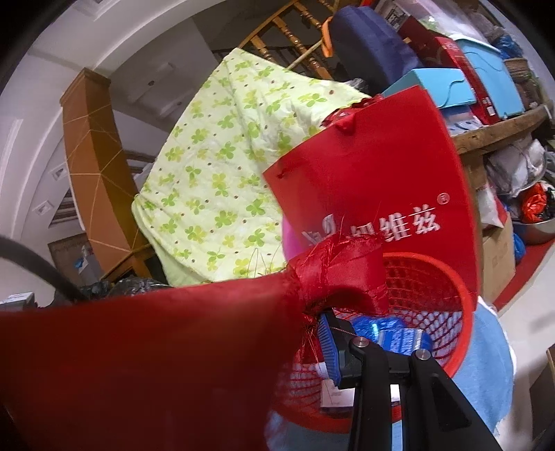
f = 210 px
[request] From where this photo was taken, how far away is the spot at pixel (163, 162)? Answer in centimetres.
[reply] Approx. 117.7 cm.
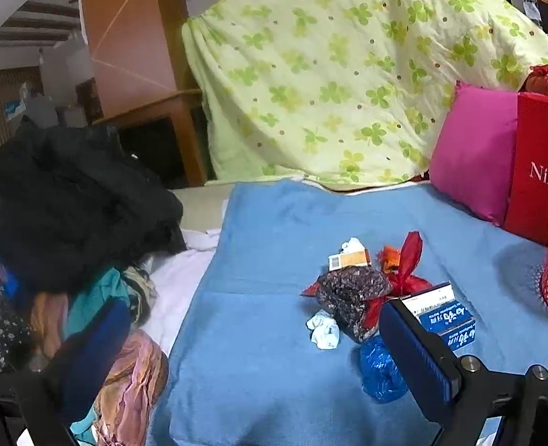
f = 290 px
[request] From where this photo was taken, how far away is the spot at pixel (328, 436)? Answer in centimetres.
[reply] Approx. 29.6 cm.
